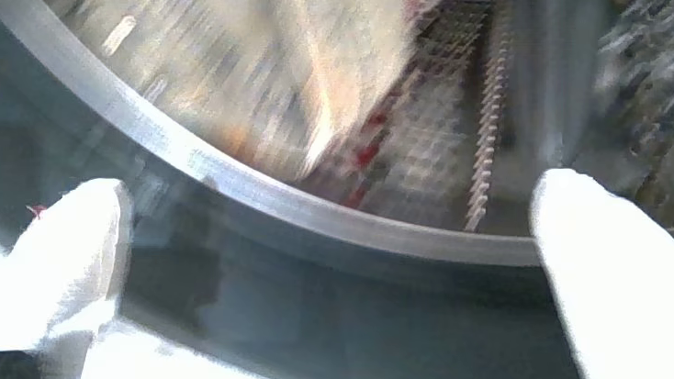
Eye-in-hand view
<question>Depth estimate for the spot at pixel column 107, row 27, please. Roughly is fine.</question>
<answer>Approximately 0.32 metres.</answer>
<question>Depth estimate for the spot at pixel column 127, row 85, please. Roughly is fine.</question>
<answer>Approximately 0.32 metres.</answer>
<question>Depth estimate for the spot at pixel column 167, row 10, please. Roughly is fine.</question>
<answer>Approximately 0.31 metres.</answer>
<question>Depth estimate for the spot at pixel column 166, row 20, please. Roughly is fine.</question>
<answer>Approximately 0.32 metres.</answer>
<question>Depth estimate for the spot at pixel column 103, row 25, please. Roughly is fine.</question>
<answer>Approximately 0.32 metres.</answer>
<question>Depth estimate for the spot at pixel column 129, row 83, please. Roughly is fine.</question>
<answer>Approximately 0.32 metres.</answer>
